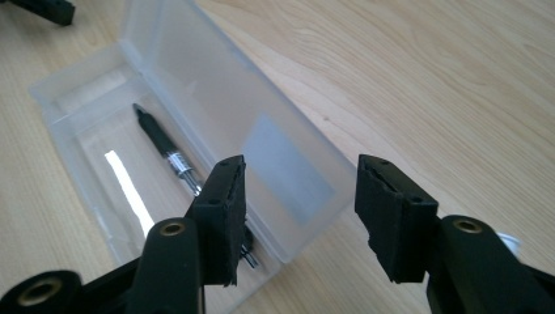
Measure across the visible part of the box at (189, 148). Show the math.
Real span ≈ 15.7 cm
Endpoints: (101, 227), (267, 79)
Apparent span = √((267 − 101)² + (227 − 79)²) = 222 px
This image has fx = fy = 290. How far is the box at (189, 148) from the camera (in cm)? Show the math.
Depth = focal length × real span / apparent span = 290 × 15.7 / 222 = 20.5 cm
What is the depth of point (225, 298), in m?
0.16
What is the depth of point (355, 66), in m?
0.23
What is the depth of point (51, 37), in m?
0.25
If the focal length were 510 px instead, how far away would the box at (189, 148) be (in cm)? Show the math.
Depth = focal length × real span / apparent span = 510 × 15.7 / 222 = 36.1 cm
